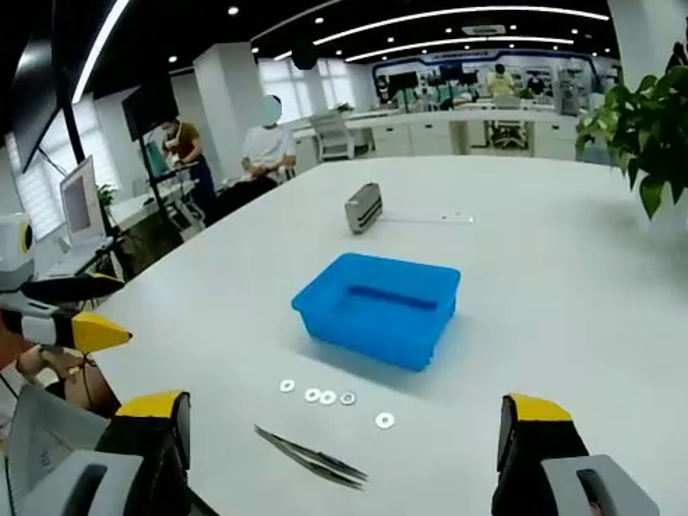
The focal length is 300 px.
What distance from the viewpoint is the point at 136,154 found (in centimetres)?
341.6

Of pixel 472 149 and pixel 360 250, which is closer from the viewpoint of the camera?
pixel 360 250

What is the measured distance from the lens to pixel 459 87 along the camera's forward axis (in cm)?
420.2

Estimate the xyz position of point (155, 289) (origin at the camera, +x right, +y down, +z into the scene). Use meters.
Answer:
(-0.419, 0.072, 0.559)

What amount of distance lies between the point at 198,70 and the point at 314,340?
13.895 feet

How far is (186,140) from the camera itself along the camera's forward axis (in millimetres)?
2187

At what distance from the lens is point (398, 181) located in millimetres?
817

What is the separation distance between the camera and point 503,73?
3.572 metres

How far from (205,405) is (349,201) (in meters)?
0.421

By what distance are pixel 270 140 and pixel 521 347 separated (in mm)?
2313

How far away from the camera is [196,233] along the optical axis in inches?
87.50

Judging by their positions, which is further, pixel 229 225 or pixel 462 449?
pixel 229 225

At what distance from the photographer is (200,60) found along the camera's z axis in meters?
2.949

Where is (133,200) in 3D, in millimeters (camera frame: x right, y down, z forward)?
(-2178, -587, 2439)

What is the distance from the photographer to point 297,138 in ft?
10.361

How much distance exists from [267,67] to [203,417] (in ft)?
18.896

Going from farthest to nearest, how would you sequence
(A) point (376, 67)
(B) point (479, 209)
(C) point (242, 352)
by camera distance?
(A) point (376, 67) > (B) point (479, 209) > (C) point (242, 352)

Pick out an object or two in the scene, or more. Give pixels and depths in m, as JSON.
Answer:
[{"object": "container", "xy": [377, 303], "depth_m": 0.378}, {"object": "washers", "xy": [328, 395], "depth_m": 0.273}, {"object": "tweezers", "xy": [313, 458], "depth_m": 0.214}]
